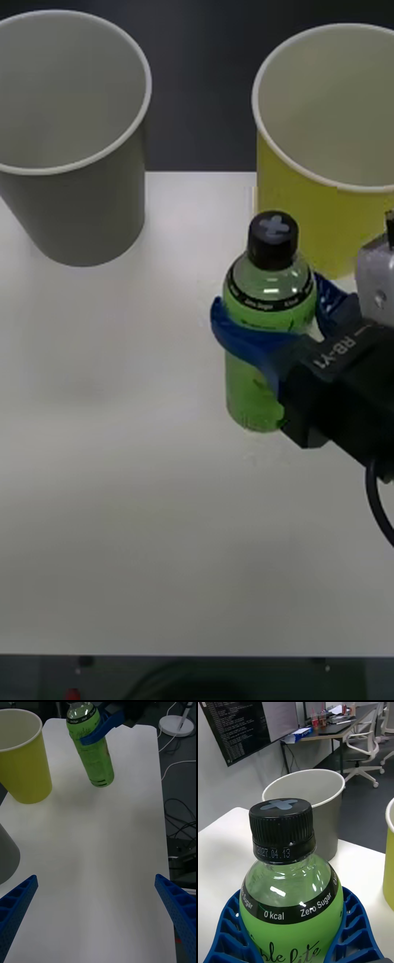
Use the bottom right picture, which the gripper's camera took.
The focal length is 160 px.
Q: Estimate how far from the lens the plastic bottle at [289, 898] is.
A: around 9.2 cm
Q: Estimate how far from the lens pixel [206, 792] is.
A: around 154.2 cm
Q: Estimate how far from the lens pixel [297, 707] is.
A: around 214.2 cm
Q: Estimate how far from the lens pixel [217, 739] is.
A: around 117.8 cm
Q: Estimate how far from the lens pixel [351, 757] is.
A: around 197.0 cm
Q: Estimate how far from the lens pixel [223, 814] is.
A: around 174.0 cm
